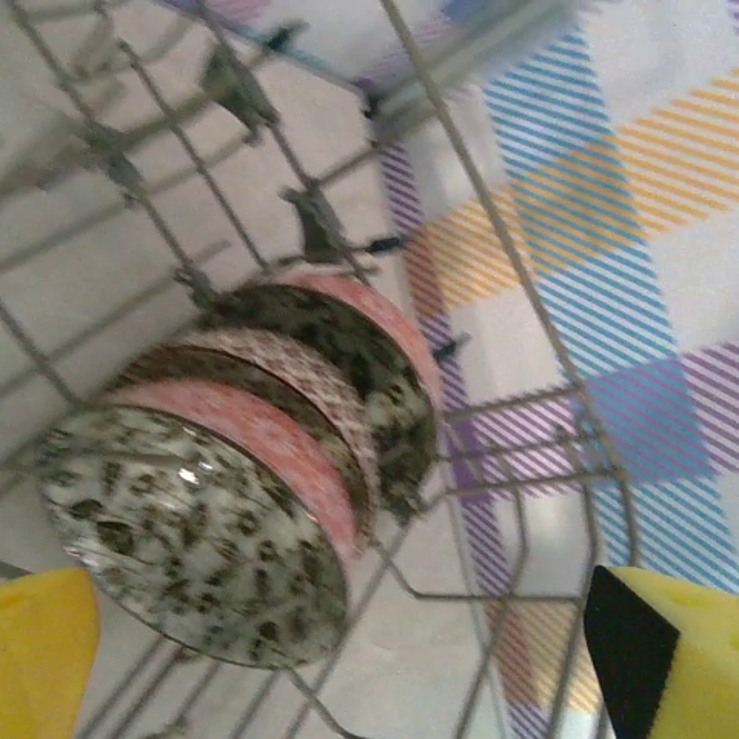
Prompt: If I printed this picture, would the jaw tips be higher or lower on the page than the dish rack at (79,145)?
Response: Lower.

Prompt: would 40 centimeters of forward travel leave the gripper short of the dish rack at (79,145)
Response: Nope.

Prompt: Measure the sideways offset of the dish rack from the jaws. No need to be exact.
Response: 12 centimeters left.

